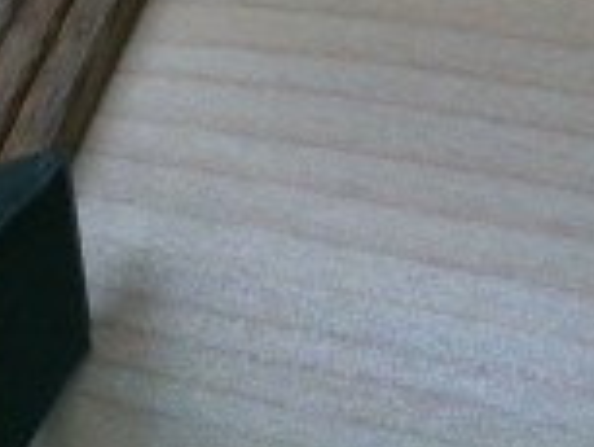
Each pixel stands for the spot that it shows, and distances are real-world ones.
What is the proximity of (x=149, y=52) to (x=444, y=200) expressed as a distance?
4.6 centimetres

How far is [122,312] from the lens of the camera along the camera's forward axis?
0.342ft

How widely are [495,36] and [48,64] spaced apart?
0.194 ft

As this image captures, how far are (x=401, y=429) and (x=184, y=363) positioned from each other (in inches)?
1.03

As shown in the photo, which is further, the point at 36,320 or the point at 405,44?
the point at 405,44

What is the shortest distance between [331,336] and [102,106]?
44 mm

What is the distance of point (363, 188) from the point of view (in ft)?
0.350

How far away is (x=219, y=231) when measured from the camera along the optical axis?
0.107 m

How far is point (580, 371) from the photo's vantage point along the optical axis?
3.77 inches

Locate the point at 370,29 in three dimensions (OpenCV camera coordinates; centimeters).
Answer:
(1.0, -2.7, 11.5)

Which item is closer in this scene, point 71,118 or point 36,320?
point 36,320

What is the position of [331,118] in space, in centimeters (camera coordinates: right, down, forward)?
(0.5, -1.4, 11.1)

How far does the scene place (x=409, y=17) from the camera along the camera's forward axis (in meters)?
0.115

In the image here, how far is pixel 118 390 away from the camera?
10.1 cm

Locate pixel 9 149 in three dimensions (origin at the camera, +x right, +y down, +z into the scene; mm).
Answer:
(-35, -9, 107)

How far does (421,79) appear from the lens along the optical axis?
0.366 ft

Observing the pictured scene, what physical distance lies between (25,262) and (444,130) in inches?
2.18

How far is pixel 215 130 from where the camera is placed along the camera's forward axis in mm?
112

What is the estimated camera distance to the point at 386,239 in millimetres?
104

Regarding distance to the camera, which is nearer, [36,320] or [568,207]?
[36,320]

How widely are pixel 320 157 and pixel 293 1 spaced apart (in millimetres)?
25
